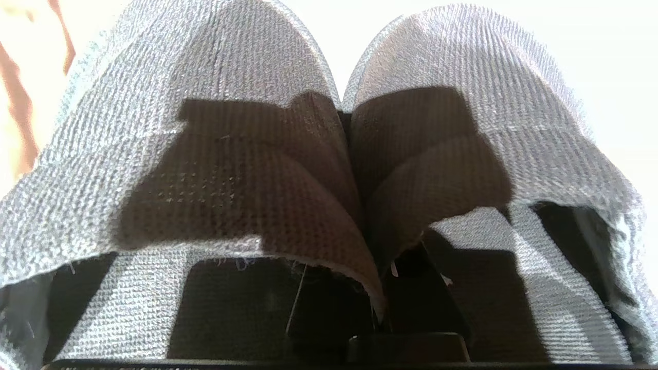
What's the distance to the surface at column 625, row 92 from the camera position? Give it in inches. about 16.6 in
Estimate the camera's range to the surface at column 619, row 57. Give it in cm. about 40.8 cm
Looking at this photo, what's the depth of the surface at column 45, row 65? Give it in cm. about 44.0 cm
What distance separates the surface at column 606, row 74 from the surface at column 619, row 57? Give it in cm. about 2.1 cm
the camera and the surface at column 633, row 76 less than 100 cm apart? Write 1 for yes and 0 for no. 1
